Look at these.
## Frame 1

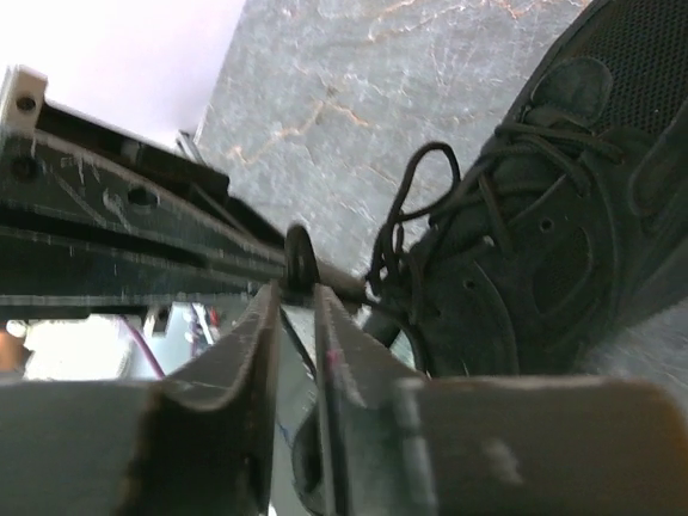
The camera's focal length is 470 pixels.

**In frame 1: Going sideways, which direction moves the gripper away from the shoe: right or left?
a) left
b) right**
a

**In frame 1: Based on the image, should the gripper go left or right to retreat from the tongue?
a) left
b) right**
a

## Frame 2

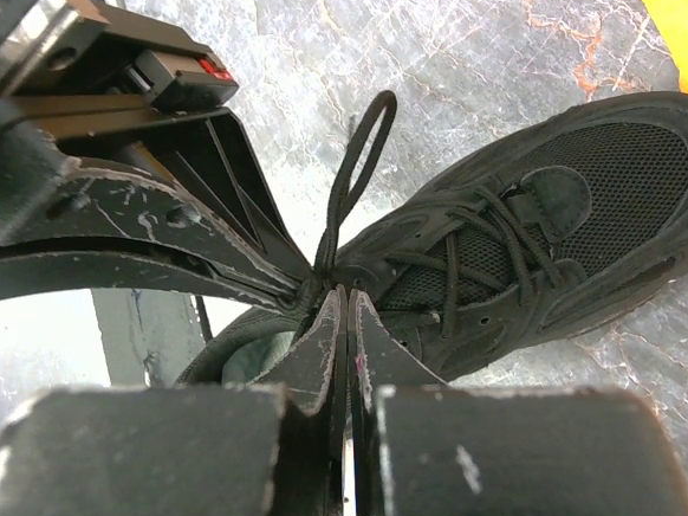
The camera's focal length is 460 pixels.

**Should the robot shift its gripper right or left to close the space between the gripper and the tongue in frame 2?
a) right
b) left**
a

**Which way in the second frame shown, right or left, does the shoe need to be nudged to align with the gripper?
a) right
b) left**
b

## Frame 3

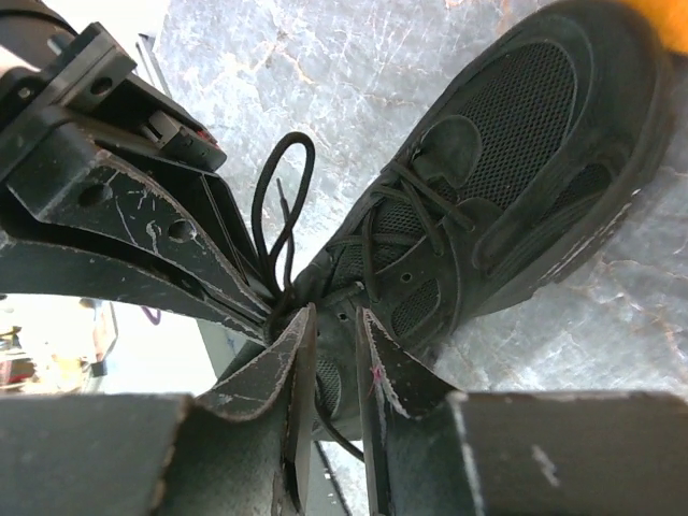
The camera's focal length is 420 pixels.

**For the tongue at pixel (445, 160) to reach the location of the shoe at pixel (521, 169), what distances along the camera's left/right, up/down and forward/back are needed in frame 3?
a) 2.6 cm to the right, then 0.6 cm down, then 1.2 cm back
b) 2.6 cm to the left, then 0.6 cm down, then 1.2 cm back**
a

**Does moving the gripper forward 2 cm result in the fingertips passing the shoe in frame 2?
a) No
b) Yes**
a

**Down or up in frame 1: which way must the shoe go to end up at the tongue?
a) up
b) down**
a

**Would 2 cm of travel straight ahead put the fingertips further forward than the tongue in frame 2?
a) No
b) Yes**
a

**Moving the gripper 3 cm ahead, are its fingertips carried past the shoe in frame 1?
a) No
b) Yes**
b

